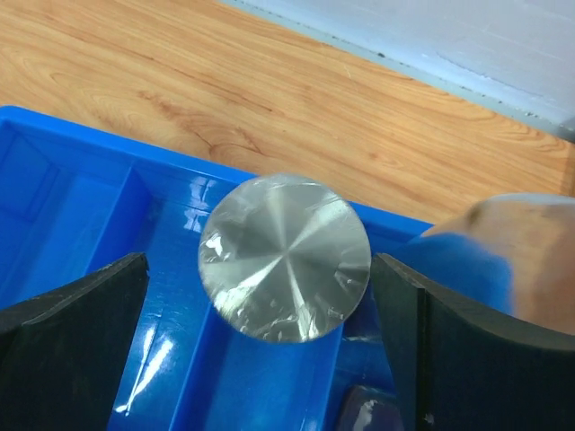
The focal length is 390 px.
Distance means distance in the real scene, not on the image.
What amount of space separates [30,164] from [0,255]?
68 millimetres

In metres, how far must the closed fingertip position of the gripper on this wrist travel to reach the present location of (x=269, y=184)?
0.031

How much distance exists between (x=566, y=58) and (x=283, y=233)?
340mm

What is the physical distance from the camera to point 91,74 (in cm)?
35.0

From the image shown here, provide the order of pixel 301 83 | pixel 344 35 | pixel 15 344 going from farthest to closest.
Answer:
pixel 344 35
pixel 301 83
pixel 15 344

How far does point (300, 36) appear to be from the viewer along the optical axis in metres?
0.385

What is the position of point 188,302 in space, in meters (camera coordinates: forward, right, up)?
(0.295, -0.077, -0.067)

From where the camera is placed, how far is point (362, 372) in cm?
29.3

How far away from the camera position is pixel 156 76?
14.02 inches

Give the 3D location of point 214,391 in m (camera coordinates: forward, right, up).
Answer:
(0.277, -0.053, -0.128)

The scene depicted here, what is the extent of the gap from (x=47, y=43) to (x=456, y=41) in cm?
38.7

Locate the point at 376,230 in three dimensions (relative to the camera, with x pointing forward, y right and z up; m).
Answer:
(0.248, 0.057, -0.009)

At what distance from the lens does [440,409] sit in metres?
0.091

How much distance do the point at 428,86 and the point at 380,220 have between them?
0.207 meters

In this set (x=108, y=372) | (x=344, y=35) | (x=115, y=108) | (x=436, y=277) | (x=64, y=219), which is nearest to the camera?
(x=108, y=372)

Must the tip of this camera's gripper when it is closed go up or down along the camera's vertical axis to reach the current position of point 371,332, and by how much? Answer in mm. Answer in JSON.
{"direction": "down", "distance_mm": 55}

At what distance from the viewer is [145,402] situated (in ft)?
0.891

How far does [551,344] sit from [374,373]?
0.247 meters

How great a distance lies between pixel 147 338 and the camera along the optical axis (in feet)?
0.933

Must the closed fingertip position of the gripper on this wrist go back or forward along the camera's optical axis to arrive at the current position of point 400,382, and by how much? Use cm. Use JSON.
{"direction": "back", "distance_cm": 2.9}

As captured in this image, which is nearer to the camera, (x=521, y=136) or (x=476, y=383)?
(x=476, y=383)

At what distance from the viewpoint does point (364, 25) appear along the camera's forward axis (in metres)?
0.385

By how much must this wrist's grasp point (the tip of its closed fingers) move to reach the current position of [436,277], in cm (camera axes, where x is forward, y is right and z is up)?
(0.7, 7.1, -0.6)

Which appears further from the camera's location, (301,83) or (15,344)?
(301,83)

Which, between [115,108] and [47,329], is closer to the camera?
[47,329]

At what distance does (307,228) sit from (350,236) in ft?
0.054

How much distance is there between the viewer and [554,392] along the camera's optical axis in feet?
0.182
